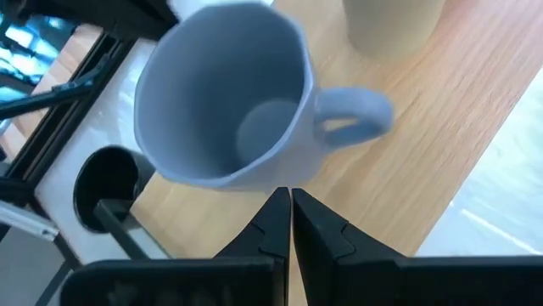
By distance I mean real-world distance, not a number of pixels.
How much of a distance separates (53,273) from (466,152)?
59.0cm

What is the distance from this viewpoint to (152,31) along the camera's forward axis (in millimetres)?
150

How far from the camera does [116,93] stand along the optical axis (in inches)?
19.35

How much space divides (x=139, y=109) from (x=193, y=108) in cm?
3.7

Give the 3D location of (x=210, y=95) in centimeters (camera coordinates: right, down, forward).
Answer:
(-3.7, -3.6, 17.2)

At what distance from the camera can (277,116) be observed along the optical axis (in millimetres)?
192

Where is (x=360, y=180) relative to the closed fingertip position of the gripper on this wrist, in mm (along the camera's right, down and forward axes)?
(50, 0, 75)

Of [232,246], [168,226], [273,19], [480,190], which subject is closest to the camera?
[232,246]

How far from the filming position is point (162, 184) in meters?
0.240

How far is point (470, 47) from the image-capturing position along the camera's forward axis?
17.9 cm

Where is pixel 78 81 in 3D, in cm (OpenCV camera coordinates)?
(-33.6, -12.6, 48.0)

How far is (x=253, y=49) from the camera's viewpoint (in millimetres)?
160

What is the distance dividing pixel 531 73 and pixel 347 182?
0.416 ft

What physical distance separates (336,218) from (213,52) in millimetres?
119

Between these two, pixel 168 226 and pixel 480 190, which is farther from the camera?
pixel 480 190

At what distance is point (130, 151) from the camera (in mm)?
329

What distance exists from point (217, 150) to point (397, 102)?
125 mm

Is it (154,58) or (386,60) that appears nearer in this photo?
(154,58)

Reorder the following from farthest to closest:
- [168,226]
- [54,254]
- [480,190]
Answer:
[54,254]
[480,190]
[168,226]

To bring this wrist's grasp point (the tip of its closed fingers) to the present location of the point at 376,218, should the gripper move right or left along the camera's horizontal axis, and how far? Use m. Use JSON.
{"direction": "right", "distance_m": 0.057}

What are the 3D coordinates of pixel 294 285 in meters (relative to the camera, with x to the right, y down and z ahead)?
(0.017, 0.088, 0.184)

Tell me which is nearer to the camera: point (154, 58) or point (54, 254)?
point (154, 58)

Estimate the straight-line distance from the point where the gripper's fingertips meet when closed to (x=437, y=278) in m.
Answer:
0.074

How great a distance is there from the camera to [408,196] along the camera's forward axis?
0.564 ft

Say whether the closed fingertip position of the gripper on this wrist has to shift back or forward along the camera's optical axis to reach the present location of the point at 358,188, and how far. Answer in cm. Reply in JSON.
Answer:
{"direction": "forward", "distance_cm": 7.5}

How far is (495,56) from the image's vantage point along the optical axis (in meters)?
0.173

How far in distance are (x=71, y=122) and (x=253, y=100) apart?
466mm
